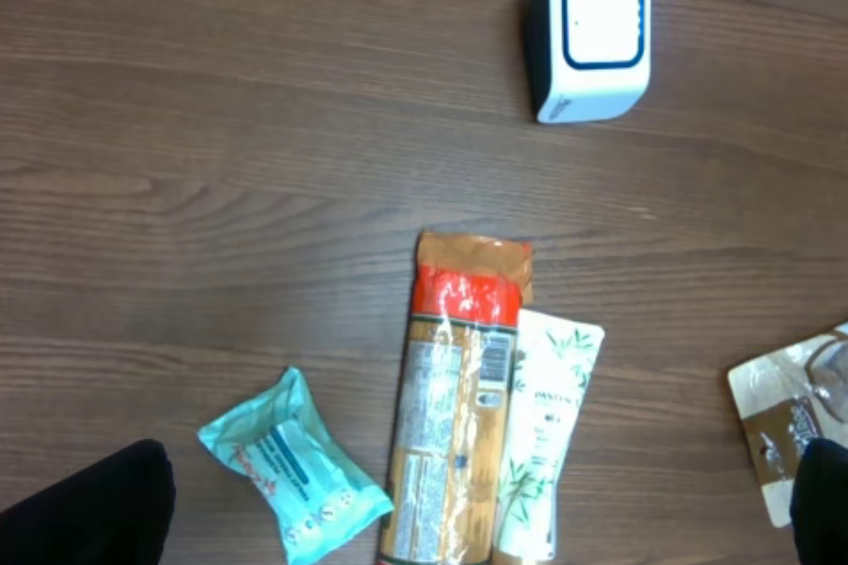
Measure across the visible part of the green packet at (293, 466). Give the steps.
True size ≈ 12.5 cm
Edge pixels: (248, 402), (345, 542)
Apparent size = √((345 − 248)² + (542 − 402)²) = 170 px
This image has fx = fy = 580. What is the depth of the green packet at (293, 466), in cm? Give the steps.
Depth = focal length × true size ÷ apparent size = 580 × 12.5 ÷ 170 = 42.6 cm
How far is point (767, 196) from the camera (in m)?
0.570
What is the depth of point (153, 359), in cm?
42.5
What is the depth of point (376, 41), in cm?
49.3
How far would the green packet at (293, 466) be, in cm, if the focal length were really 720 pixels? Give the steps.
Depth = focal length × true size ÷ apparent size = 720 × 12.5 ÷ 170 = 52.9 cm
